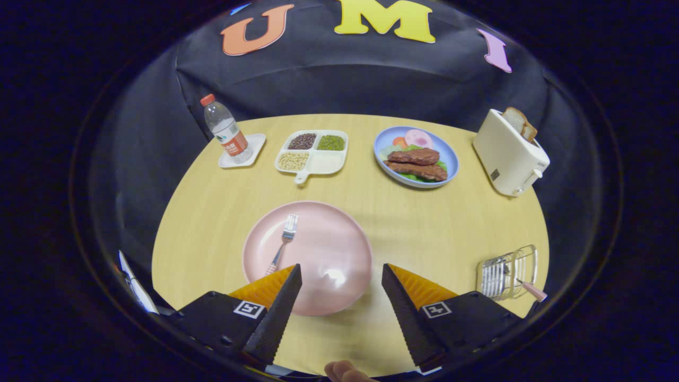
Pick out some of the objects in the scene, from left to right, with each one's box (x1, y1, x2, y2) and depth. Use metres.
1. plastic water bottle: [201, 94, 253, 163], 0.269 m
2. white divided dish: [218, 134, 266, 168], 0.427 m
3. pink plate: [243, 201, 372, 316], 0.256 m
4. silver fork: [265, 214, 299, 276], 0.281 m
5. white divided dish: [274, 130, 349, 185], 0.366 m
6. blue plate: [373, 126, 459, 188], 0.404 m
7. grilled steak: [384, 161, 447, 181], 0.309 m
8. grilled steak: [388, 148, 440, 166], 0.330 m

